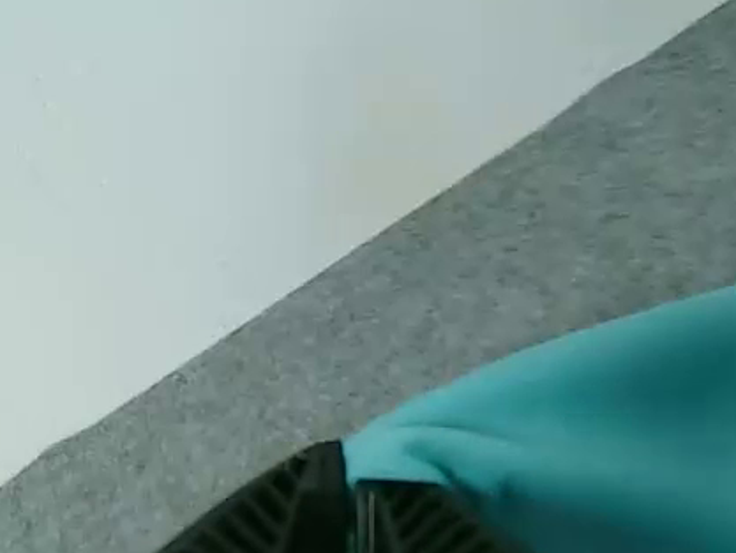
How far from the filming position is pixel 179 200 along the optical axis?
0.447 m

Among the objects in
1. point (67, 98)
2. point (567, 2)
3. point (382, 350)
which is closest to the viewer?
point (67, 98)

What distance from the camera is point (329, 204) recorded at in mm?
485

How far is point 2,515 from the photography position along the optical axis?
46.1cm

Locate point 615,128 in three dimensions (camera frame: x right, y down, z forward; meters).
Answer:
(0.149, -0.089, 0.483)

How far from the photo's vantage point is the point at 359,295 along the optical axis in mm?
472

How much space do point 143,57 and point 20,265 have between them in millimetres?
127

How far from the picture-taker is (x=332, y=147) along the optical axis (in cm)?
47.0

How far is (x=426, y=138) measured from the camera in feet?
1.612

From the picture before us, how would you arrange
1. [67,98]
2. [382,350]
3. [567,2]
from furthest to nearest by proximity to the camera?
[567,2] > [382,350] > [67,98]

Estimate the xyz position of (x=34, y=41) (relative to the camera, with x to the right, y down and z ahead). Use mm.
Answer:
(-151, -106, 375)

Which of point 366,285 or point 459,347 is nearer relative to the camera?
point 459,347

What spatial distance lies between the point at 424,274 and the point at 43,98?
217 millimetres

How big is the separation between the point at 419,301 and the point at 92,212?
18.2 centimetres

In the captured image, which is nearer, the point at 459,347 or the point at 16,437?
the point at 459,347

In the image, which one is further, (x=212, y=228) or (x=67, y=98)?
(x=212, y=228)

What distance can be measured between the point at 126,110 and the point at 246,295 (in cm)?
13.3

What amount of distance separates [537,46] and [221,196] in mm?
213

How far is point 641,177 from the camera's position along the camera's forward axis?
451mm

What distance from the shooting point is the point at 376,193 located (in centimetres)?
49.3

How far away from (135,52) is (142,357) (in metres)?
0.176

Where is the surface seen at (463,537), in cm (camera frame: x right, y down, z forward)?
(1.3, 3.5, 10.3)

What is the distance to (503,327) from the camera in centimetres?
41.7
